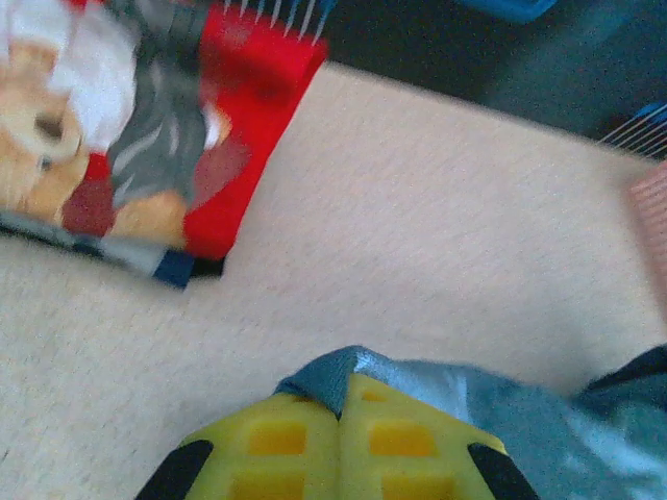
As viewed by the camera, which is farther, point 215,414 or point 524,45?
point 524,45

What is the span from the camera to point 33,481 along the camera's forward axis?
0.30 m

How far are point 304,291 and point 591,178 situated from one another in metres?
0.51

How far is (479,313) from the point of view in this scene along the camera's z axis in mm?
476

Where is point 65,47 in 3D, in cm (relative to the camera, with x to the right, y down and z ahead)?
(-18.0, -13.6, 27.0)

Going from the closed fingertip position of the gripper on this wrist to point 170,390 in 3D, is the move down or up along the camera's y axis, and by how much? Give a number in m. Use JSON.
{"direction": "down", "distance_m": 0.086}

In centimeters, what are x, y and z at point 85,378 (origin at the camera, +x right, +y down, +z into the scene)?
(-20.3, 10.6, 32.9)

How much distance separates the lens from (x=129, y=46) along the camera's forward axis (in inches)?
11.11

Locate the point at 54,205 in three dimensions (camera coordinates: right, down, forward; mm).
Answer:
(-195, -31, 281)

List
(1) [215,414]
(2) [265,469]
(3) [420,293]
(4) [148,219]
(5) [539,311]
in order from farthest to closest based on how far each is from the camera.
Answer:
(5) [539,311], (3) [420,293], (1) [215,414], (4) [148,219], (2) [265,469]

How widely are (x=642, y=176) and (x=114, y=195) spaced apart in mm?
794

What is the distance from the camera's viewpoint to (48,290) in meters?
0.34

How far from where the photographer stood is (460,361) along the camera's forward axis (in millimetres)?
444

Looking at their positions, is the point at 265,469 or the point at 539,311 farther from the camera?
the point at 539,311

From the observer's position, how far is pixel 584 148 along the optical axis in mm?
659

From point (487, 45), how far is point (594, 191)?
29.6 cm

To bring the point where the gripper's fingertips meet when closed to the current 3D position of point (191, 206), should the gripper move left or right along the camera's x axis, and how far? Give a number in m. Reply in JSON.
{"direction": "left", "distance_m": 0.107}

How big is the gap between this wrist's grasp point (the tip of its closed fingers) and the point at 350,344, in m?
0.32

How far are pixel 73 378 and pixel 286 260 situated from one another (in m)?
0.21

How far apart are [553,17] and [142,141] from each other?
1.566 ft

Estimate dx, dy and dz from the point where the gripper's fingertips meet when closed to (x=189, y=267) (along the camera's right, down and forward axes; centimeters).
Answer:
(-12.1, -1.9, 24.4)

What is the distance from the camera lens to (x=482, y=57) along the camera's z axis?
0.53 m

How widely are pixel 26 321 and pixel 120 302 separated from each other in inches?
2.76

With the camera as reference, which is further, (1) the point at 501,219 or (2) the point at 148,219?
(1) the point at 501,219

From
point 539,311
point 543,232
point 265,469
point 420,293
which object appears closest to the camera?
point 265,469

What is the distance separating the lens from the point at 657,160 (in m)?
0.71

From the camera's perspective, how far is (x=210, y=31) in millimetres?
280
